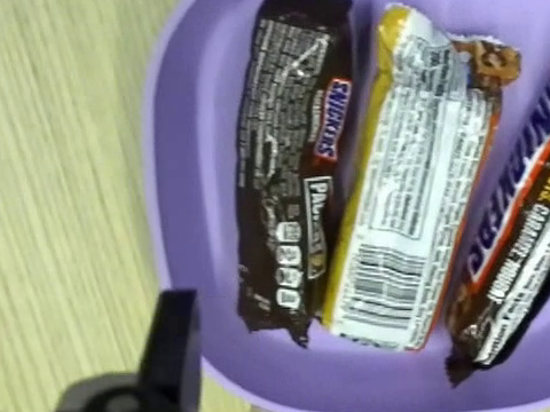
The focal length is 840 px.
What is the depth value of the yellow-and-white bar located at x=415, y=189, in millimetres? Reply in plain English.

The camera is separated from the yellow-and-white bar located at x=415, y=189 by 285 mm.

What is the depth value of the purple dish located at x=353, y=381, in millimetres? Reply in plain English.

The camera is separated from the purple dish located at x=353, y=381 by 335 mm.

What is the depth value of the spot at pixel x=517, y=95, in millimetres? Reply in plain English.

The camera is separated from the spot at pixel x=517, y=95 by 302 mm.

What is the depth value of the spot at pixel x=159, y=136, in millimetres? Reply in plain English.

The camera is separated from the spot at pixel x=159, y=136 by 285 mm.

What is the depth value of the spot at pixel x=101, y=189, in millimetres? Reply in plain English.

The camera is separated from the spot at pixel x=101, y=189 by 321 mm.

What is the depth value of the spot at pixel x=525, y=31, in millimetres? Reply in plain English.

The camera is separated from the spot at pixel x=525, y=31 by 293 mm.

